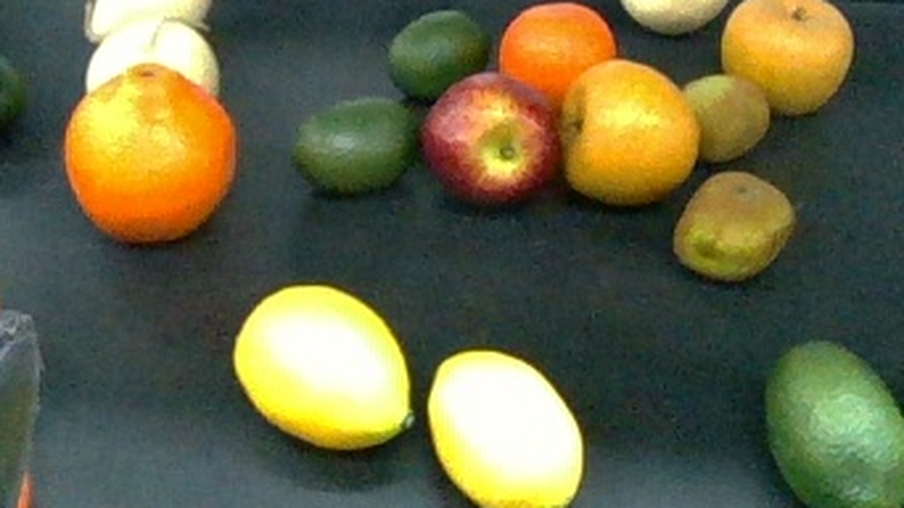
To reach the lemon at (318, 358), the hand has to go left.
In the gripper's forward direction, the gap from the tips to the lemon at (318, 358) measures 0.289 m.
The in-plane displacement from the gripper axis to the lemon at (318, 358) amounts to 0.045 m to the left and 0.269 m down.
